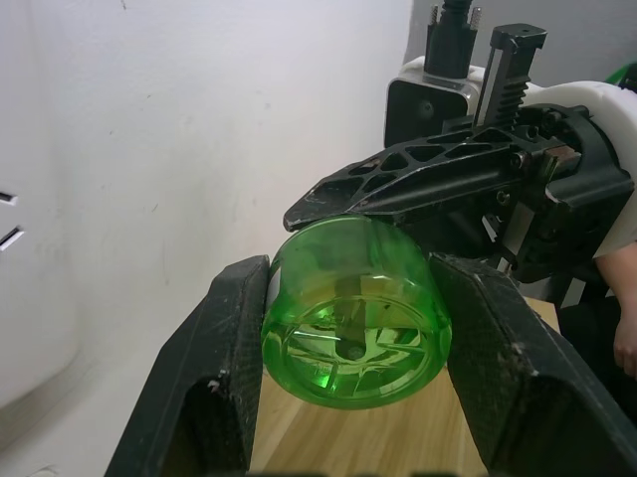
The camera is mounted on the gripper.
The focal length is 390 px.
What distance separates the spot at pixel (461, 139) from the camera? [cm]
It's 12.2 centimetres away.

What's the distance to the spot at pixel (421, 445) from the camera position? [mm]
Roughly 321 millimetres.

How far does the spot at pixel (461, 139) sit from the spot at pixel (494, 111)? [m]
Best guess: 0.015 metres.

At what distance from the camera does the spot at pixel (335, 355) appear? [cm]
It's roughly 8.7 centimetres from the lens.

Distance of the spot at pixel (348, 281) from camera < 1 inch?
No

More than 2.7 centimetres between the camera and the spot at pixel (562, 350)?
Yes

